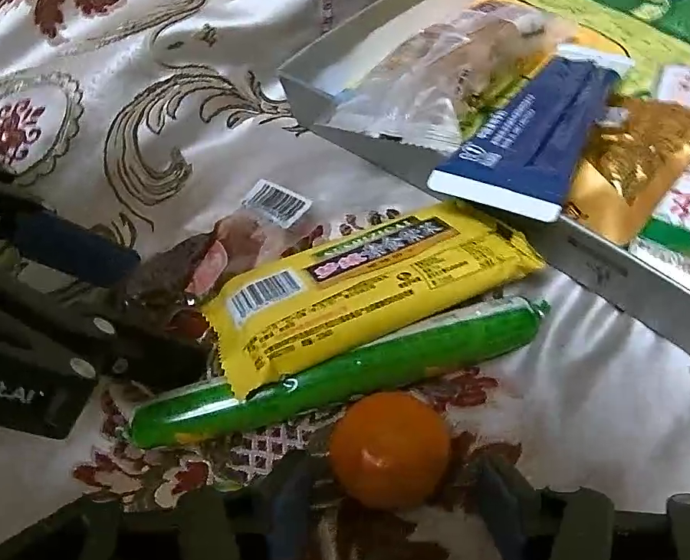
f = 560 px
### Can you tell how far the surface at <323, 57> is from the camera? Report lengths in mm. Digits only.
295

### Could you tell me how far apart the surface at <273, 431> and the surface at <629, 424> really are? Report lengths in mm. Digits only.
115

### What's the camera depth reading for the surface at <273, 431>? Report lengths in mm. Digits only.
179

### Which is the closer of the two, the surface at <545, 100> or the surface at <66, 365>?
surface at <66, 365>

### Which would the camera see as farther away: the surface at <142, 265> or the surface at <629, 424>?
surface at <142, 265>

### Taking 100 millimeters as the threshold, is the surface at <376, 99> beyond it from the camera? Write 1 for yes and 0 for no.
1

